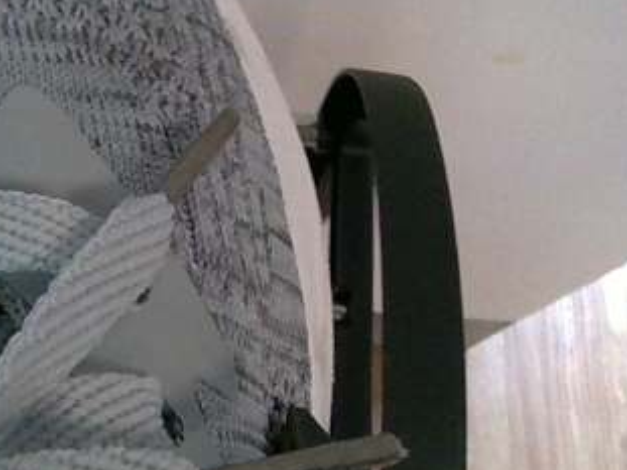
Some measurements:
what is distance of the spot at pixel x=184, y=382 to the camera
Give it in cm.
8.1 cm
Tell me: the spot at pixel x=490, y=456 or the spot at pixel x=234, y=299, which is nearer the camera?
the spot at pixel x=234, y=299
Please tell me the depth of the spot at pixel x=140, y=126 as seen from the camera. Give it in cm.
9.6 cm
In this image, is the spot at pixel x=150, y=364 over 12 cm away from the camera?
no
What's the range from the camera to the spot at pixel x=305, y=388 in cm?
9.7 cm
